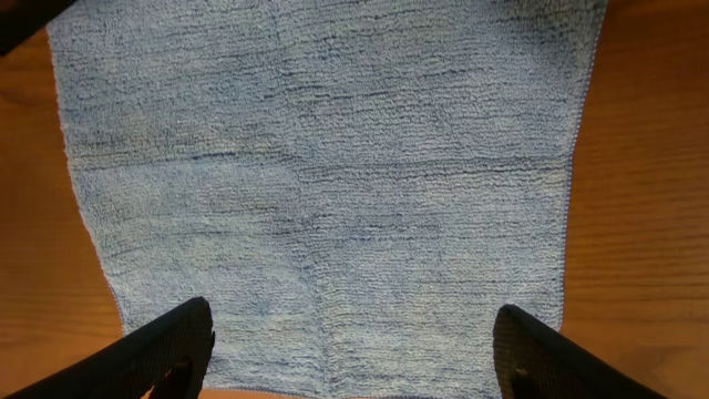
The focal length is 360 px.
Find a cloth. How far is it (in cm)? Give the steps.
Pixel: (331, 166)
Edges: (76, 199), (568, 199)
Apparent size = 568 - 76 = 492 px
True size: about 30.5 cm
Distance = focal length * true size / apparent size = 360 * 30.5 / 492 = 22.3 cm
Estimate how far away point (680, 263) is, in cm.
19.0
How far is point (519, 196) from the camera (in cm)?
19.3
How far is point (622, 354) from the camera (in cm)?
21.2
